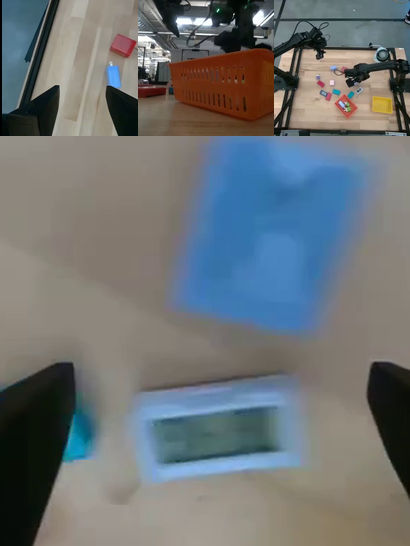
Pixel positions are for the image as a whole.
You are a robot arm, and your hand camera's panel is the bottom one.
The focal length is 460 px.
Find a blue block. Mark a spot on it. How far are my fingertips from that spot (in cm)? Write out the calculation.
Where the fingertips would meet: at (228, 382), depth ≈ 10.9 cm
Blue block: at (270, 228), depth ≈ 12.9 cm
Forward = object depth - fingertip depth = 12.9 - 10.9 = 2.0 cm
Right of the fingertips ≈ 1.4 cm
Down from the fingertips ≈ -4.0 cm
Straight-line distance = √(forward² + right² + down²) = √(2.0² + 1.4² + (-4.0)²) = 4.7 cm
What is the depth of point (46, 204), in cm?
15.6
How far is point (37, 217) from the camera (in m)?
0.158
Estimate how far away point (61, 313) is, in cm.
17.2
